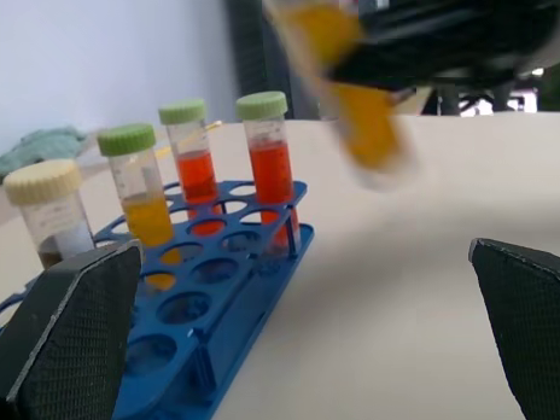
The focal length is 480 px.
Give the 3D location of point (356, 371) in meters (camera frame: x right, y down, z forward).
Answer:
(0.040, 0.084, 0.249)

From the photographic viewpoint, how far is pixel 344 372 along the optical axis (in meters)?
0.249

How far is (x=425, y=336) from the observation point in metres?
0.265

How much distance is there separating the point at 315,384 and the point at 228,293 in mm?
64

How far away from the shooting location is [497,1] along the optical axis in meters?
0.193

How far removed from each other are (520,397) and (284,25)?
0.470 feet

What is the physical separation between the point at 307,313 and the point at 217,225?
0.091 metres

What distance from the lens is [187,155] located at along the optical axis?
14.19 inches

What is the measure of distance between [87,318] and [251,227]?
24.5cm

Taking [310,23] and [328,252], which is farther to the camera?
[328,252]

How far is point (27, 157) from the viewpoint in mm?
729

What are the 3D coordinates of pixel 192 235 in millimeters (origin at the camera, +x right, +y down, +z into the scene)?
(-58, 17, 314)

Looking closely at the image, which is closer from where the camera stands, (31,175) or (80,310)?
(80,310)

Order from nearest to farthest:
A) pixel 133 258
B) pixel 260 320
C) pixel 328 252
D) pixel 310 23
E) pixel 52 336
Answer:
pixel 52 336 < pixel 133 258 < pixel 310 23 < pixel 260 320 < pixel 328 252

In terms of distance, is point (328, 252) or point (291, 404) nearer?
point (291, 404)

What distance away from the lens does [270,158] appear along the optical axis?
1.106ft

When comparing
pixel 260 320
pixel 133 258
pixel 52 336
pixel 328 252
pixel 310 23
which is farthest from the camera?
pixel 328 252

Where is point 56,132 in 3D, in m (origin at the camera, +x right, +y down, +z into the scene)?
(-0.386, -0.135, 0.810)

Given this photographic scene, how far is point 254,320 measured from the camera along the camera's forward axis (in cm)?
28.9

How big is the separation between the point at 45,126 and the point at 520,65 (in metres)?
0.823

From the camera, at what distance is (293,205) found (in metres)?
0.342

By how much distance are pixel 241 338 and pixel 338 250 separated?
0.123 m

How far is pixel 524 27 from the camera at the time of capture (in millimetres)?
198
